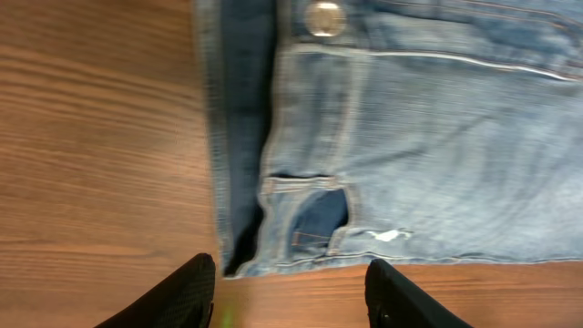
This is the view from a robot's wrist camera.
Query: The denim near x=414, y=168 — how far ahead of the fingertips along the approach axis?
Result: approx. 133 mm
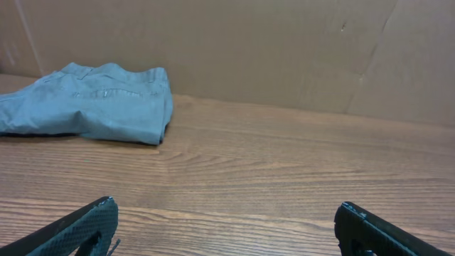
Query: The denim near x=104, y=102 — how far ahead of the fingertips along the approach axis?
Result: approx. 331 mm
